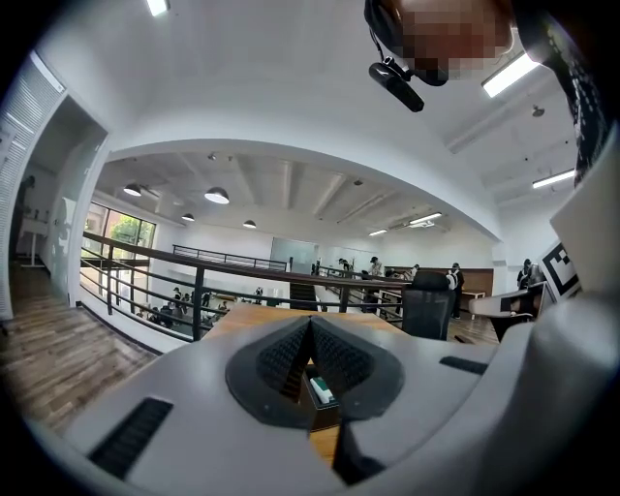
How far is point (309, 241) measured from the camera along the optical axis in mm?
6715

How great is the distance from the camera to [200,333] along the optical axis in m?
1.003

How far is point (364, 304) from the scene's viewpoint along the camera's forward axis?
130.7 cm

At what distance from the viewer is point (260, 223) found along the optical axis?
6.268m

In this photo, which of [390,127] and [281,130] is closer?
[281,130]

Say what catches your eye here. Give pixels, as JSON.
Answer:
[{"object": "packet", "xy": [322, 390]}, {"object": "dark container", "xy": [327, 418]}]

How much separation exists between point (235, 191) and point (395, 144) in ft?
18.035

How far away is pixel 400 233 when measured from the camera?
220.92 inches

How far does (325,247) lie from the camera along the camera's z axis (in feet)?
22.281

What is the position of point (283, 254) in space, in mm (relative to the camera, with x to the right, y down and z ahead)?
(-1130, 337, 6517)

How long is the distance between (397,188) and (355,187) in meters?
2.889

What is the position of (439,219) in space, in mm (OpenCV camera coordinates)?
(4419, -928, 3915)

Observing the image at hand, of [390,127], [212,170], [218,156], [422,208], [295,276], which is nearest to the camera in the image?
[295,276]

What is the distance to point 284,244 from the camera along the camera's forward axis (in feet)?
21.557

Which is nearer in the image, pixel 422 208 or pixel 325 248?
pixel 422 208

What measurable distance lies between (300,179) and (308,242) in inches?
117.67

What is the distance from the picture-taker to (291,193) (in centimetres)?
546.1

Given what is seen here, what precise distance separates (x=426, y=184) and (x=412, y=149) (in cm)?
54.7
